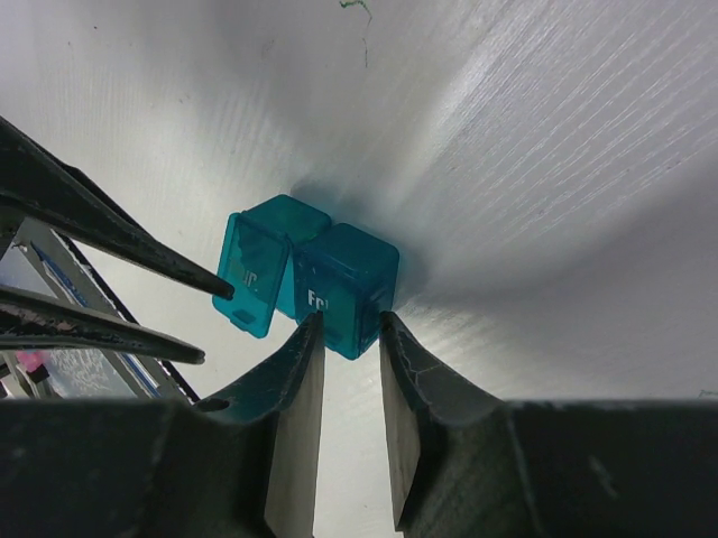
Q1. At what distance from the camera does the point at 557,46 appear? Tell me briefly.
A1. The point at 557,46 sits about 3.6 inches away.

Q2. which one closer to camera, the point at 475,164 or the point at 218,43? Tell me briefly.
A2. Looks like the point at 475,164.

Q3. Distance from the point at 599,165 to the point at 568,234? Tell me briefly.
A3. About 0.7 inches, straight-line.

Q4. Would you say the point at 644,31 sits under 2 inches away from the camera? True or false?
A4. False.

